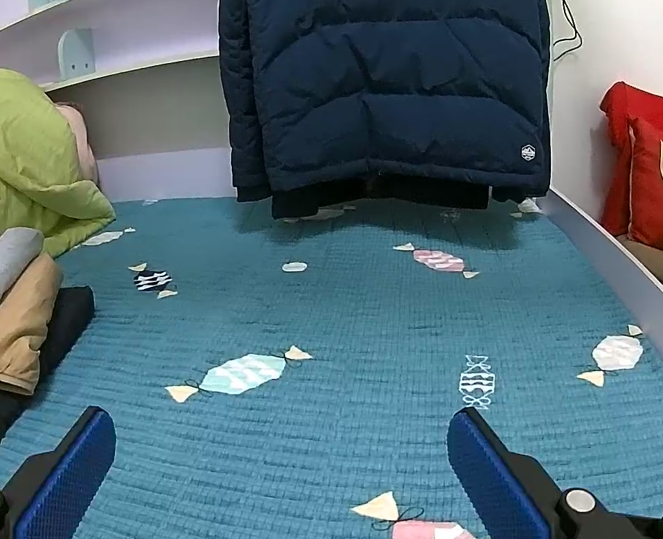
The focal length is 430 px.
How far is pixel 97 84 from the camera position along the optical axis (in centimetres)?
97.8

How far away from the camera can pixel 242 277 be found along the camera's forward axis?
0.694m

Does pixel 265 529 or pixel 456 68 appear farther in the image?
pixel 456 68

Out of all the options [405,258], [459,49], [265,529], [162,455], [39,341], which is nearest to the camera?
[265,529]

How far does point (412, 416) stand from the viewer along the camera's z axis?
1.366 feet

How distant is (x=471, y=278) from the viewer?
0.667m

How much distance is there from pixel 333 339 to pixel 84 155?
80.5cm

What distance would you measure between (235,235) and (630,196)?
3.118 feet

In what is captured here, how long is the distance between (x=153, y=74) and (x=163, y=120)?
0.435 ft

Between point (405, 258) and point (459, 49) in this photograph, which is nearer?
point (459, 49)

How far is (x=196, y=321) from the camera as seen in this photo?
581mm

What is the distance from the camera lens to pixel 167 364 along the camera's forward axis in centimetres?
49.4

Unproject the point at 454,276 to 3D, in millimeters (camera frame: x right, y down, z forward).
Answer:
(199, 10, 675)

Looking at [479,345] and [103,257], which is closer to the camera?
[479,345]

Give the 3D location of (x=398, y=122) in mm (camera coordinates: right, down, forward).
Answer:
(115, -244, 681)

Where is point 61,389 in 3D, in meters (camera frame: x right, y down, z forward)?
(-0.334, 0.148, 0.443)

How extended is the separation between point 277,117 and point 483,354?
0.468 metres

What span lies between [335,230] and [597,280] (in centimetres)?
51.4

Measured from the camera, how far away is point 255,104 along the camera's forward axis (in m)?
0.690

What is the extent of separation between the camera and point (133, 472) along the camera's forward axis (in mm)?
345

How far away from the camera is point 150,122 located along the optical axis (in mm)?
1031

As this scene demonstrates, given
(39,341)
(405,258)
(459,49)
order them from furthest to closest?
(405,258)
(459,49)
(39,341)

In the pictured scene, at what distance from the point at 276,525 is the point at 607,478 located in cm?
31.4
